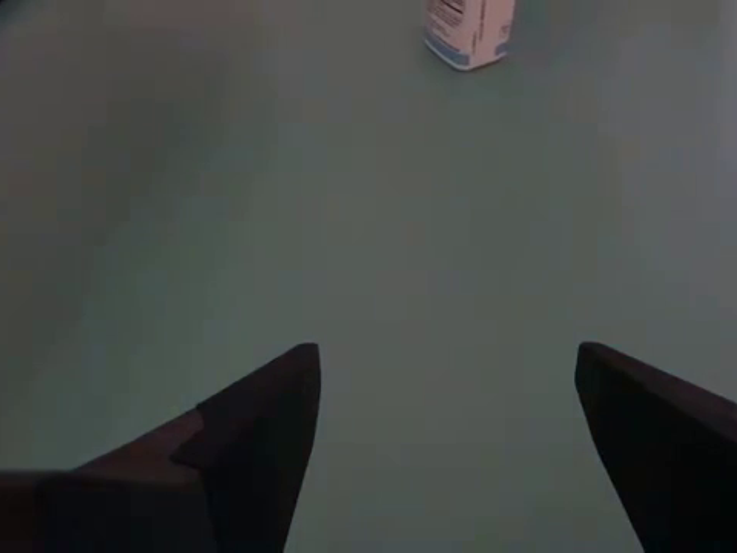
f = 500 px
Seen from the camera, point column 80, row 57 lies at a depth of 13.3 in.
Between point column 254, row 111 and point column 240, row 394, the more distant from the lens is point column 254, row 111.
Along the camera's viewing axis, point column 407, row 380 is 7.2 in out.
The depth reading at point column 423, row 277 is 8.2 in.
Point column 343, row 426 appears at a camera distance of 6.9 in.
